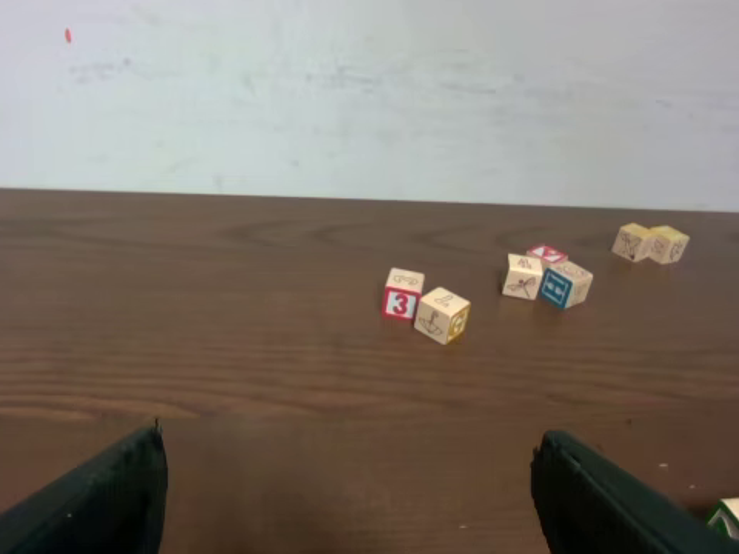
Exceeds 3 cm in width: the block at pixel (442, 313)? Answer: Yes.
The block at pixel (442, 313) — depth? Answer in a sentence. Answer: The block at pixel (442, 313) lies at roughly 38.2 cm from the camera.
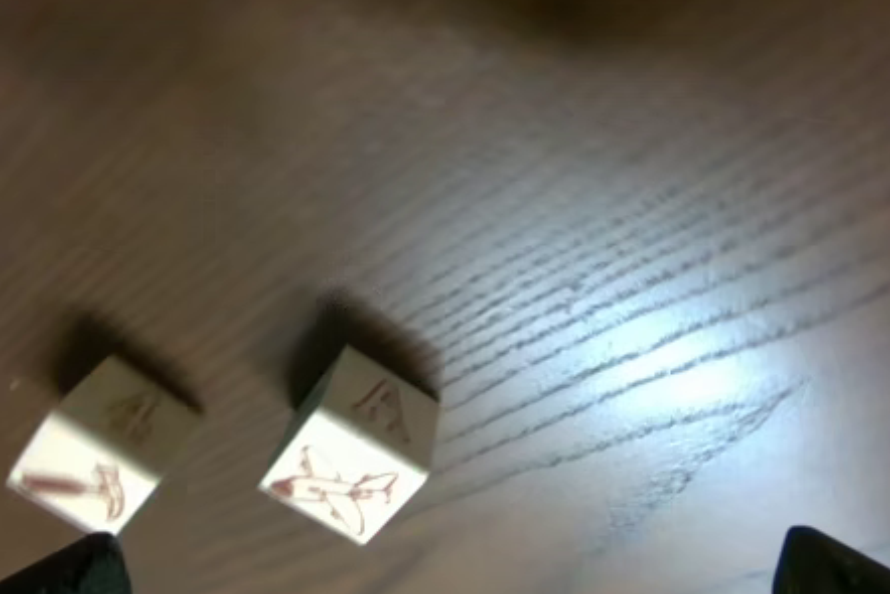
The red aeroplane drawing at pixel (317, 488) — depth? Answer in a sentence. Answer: The red aeroplane drawing at pixel (317, 488) lies at roughly 15.2 cm from the camera.
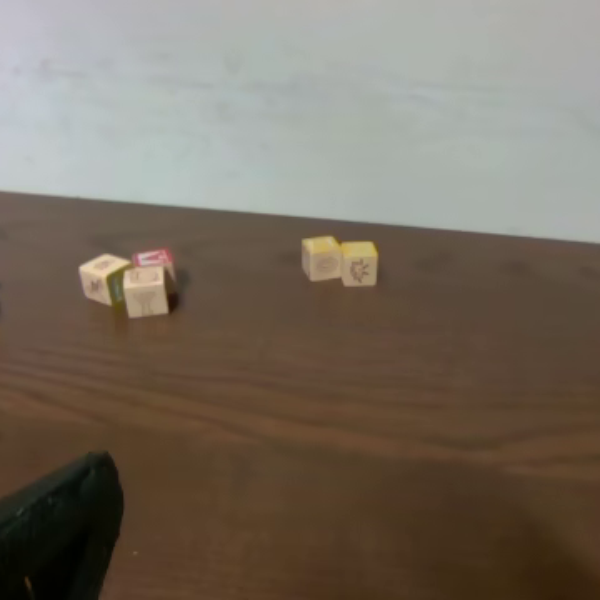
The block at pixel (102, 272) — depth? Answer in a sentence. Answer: The block at pixel (102, 272) lies at roughly 42.6 cm from the camera.
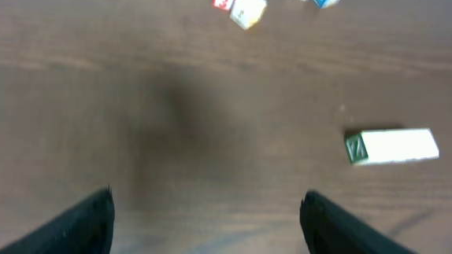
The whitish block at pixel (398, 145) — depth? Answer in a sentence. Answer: The whitish block at pixel (398, 145) lies at roughly 27.4 cm from the camera.
